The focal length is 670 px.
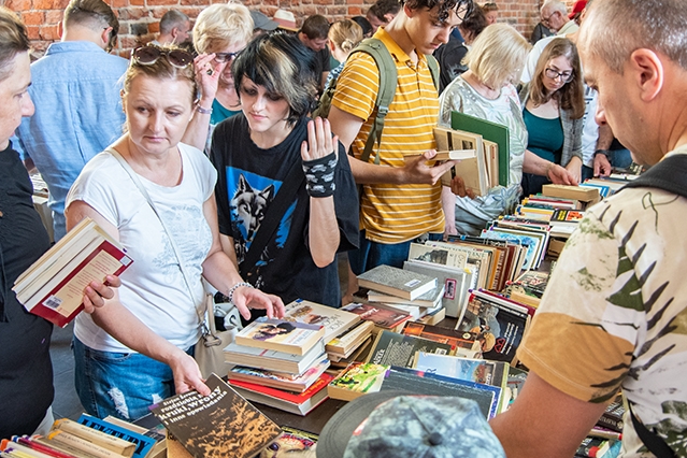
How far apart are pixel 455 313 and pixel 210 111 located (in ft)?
4.73

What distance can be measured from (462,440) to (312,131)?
1.49 meters

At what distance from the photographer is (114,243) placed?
5.23 feet

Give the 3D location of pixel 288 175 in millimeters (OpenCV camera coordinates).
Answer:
(-176, -173, 2180)

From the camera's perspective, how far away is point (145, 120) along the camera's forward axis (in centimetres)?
193

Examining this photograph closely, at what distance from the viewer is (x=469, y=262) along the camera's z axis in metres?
2.49

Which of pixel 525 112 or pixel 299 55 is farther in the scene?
pixel 525 112

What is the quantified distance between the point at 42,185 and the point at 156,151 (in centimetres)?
277

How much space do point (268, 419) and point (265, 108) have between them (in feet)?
3.30

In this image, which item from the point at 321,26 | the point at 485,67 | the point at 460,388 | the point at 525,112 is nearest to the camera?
the point at 460,388

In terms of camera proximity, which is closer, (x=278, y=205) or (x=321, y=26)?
(x=278, y=205)

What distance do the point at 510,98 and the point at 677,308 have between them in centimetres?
264

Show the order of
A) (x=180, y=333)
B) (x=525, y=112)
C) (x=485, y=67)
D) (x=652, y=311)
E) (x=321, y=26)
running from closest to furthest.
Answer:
(x=652, y=311) → (x=180, y=333) → (x=485, y=67) → (x=525, y=112) → (x=321, y=26)

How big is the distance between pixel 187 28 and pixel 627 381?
429 centimetres

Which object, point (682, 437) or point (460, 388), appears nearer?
point (682, 437)

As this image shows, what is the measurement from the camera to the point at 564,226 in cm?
297

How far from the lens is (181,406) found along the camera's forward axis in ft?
5.14

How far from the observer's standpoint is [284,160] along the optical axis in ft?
7.18

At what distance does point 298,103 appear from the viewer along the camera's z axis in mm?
2175

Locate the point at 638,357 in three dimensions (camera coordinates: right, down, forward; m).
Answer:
(0.44, 0.19, 0.99)

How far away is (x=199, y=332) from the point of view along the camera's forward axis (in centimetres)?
209

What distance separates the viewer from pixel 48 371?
6.00ft

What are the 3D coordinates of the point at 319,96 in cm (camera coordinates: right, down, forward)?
(-9, -52, 263)
